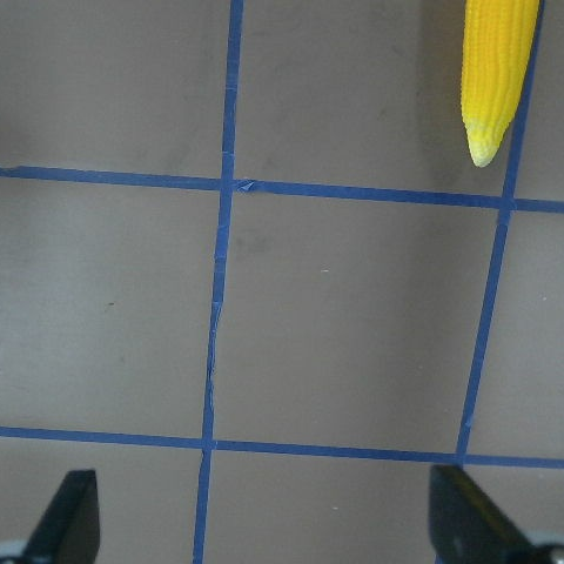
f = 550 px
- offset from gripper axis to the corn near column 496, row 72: 18.4 cm to the right / 18.5 cm up.
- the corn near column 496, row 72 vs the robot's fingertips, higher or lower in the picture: Higher.
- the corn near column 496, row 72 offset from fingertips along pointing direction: 25.3 cm.
